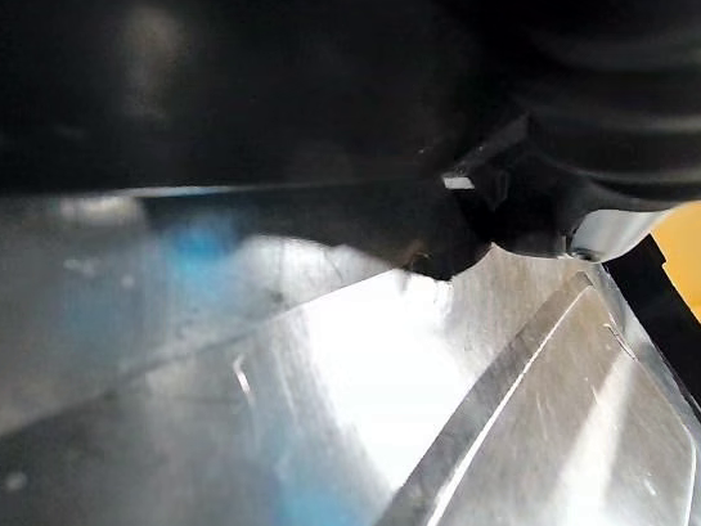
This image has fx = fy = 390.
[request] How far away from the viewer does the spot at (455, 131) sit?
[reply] 6.6 centimetres from the camera.
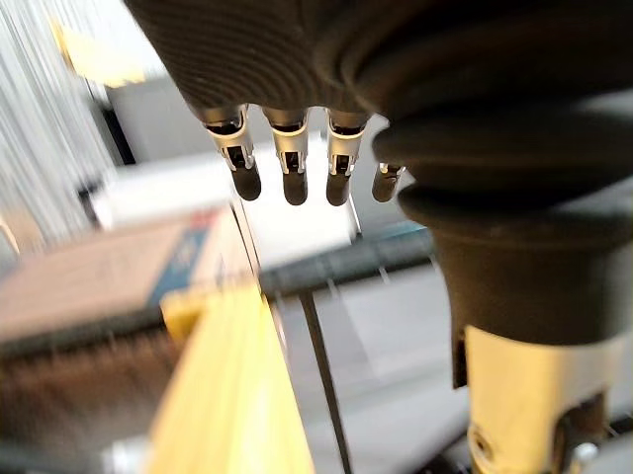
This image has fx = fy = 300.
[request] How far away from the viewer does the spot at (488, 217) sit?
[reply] 5.2 centimetres from the camera.
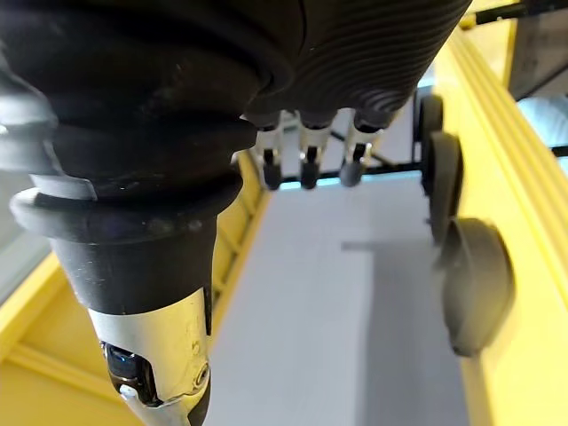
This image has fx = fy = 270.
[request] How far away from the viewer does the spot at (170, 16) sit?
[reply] 3.9 centimetres from the camera.
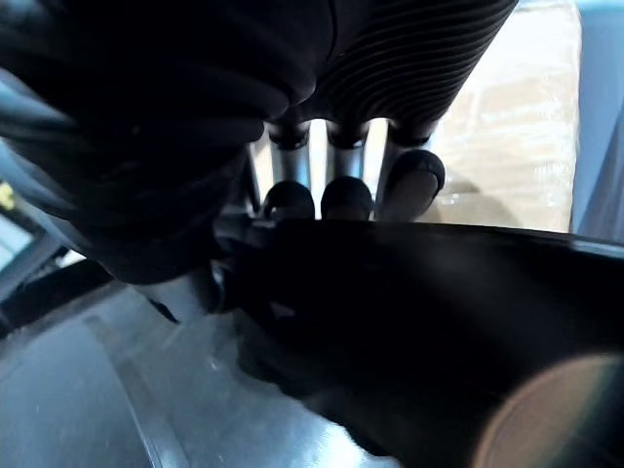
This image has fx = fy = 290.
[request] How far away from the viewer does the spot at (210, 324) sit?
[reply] 13.2 centimetres from the camera.
